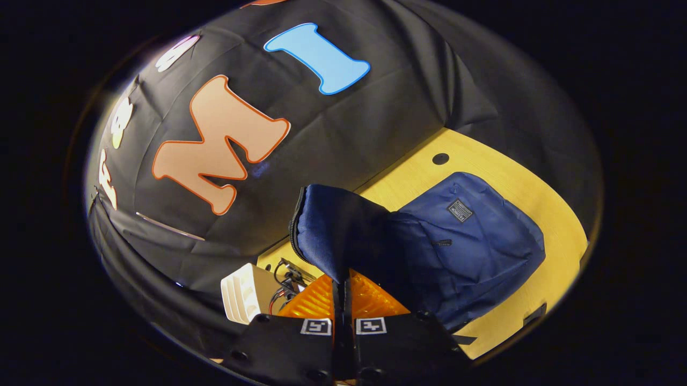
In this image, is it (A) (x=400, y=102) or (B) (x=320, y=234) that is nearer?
(B) (x=320, y=234)

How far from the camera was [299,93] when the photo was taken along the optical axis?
1.131 ft

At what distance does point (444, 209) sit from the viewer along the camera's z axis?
0.940 feet

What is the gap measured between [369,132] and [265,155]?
0.970ft

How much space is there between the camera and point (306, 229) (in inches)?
5.40

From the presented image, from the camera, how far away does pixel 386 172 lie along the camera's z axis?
1.905ft

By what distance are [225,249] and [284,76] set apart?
2.256ft

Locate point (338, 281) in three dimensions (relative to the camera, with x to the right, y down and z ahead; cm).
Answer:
(-0.4, 6.8, 10.8)

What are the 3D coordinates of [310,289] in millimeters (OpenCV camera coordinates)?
(-24, 73, 102)

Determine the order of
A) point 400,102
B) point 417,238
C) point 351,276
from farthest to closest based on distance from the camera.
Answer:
point 400,102 → point 417,238 → point 351,276

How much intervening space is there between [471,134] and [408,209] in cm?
45.5

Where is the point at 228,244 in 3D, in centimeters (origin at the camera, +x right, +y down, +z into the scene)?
(-43.9, 20.3, 51.8)

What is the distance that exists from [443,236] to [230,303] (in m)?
0.66

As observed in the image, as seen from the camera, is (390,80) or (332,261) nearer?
(332,261)

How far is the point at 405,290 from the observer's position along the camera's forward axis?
23.4 centimetres

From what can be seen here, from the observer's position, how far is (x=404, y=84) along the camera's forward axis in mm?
380

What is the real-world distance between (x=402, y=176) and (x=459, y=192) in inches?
10.02

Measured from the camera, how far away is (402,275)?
0.855 ft

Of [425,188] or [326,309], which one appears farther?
[425,188]

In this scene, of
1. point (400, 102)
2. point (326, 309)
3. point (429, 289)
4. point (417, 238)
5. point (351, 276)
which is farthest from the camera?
point (400, 102)

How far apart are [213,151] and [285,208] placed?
0.30 meters

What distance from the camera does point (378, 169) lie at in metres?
0.53

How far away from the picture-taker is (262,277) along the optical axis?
36.4cm
